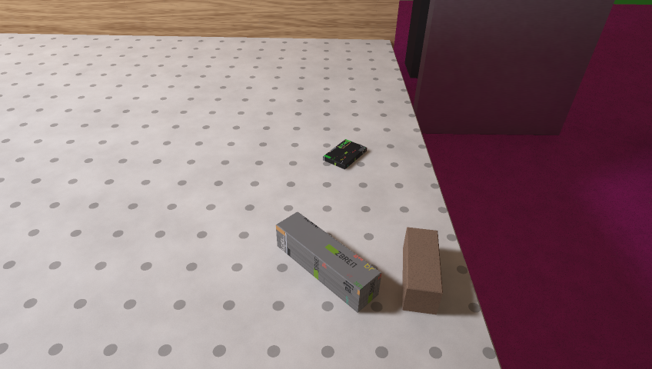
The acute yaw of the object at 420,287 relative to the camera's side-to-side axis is 82 deg.
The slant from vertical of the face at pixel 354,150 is 90 deg.
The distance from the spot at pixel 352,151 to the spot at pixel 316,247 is 8.8 inches.
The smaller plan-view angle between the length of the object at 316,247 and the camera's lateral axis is 46 deg.
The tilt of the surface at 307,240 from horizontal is 0 deg.
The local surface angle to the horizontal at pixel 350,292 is 90 deg.
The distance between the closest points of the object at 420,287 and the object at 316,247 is 0.9 inches.
